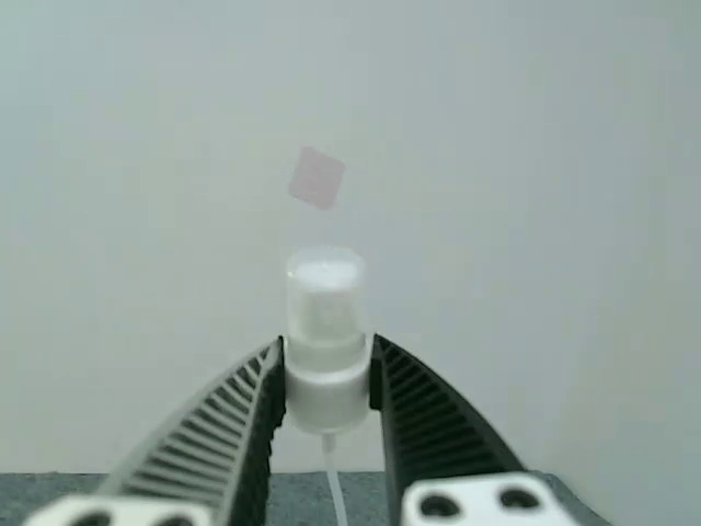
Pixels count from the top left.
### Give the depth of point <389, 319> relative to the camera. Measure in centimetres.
Around 59.1 centimetres

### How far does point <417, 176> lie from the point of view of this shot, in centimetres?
Around 55.4 centimetres

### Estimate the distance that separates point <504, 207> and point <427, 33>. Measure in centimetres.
Around 21.2 centimetres

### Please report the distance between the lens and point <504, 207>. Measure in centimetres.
Around 58.3 centimetres

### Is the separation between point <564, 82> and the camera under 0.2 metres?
No

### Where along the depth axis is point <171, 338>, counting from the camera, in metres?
Around 0.538 metres

